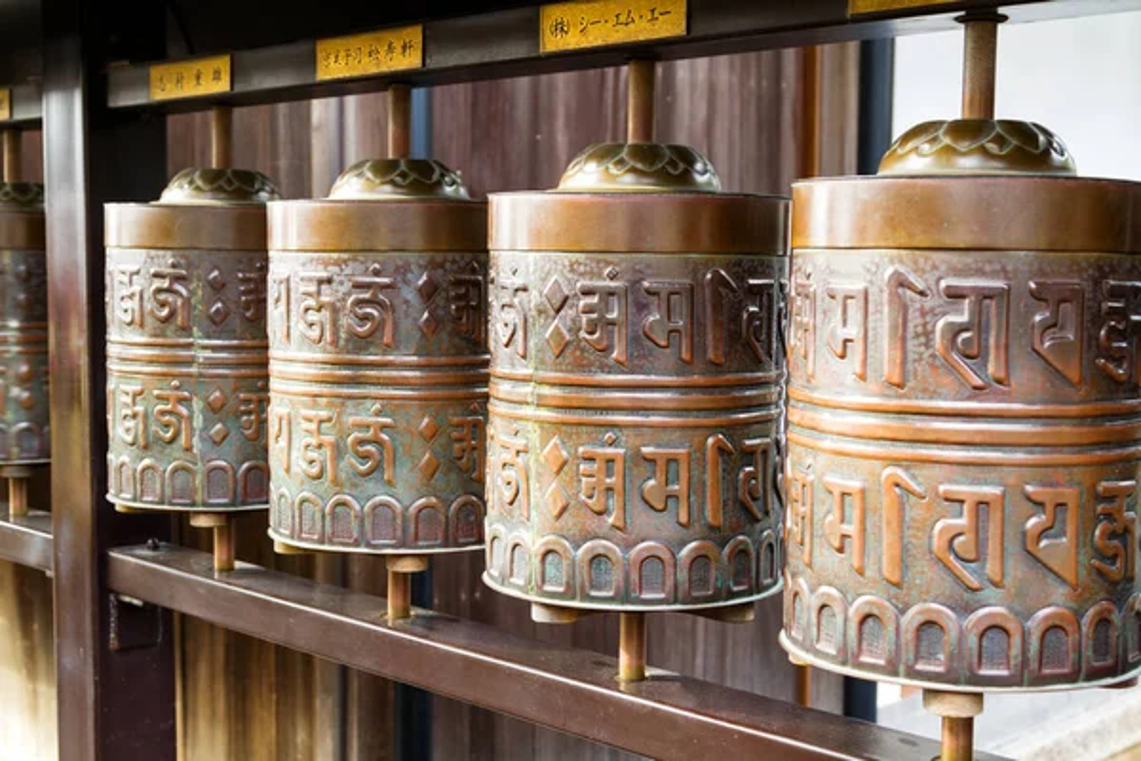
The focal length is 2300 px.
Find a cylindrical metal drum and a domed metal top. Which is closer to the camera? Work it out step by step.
Cylindrical metal drum: at (638, 387), depth ≈ 169.8 cm
Domed metal top: at (978, 149), depth ≈ 153.7 cm
Depths: 153.7 < 169.8
Answer: domed metal top
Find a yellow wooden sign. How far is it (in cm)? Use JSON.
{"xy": [371, 54], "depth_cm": 198.8}
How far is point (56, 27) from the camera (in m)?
2.353
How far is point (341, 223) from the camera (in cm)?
188.8
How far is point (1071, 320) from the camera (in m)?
1.504
